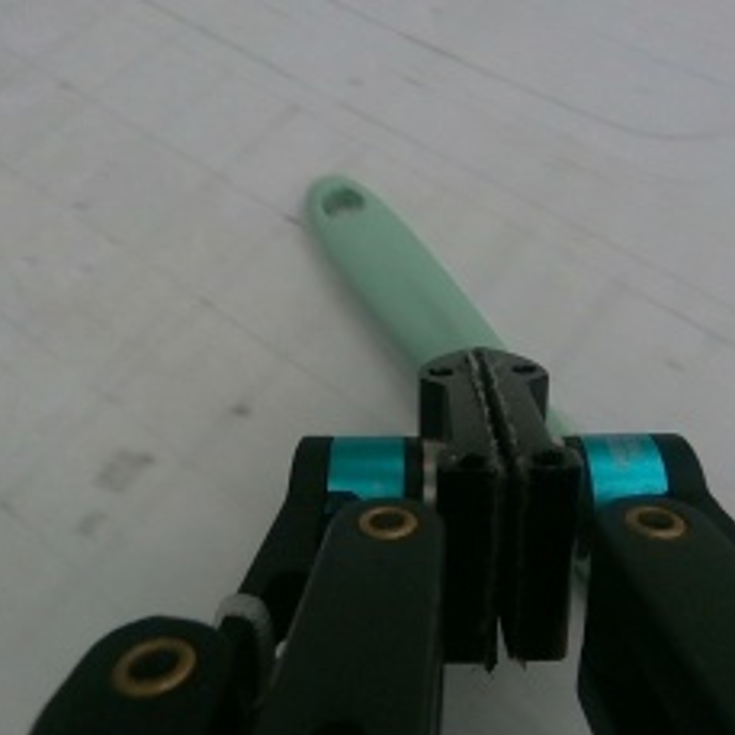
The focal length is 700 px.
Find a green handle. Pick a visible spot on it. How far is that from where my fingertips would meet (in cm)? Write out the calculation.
Where the fingertips would meet: at (459, 425), depth ≈ 11.2 cm
Green handle: at (399, 280), depth ≈ 12.5 cm
Forward = object depth - fingertip depth = 12.5 - 11.2 = 1.3 cm
Right of the fingertips ≈ -1.0 cm
Down from the fingertips ≈ -2.5 cm
Straight-line distance = √(forward² + right² + down²) = √(1.3² + (-1.0)² + (-2.5)²) = 3.0 cm
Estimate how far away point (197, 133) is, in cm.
14.5
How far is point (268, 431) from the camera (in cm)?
11.5
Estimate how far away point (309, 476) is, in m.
0.08
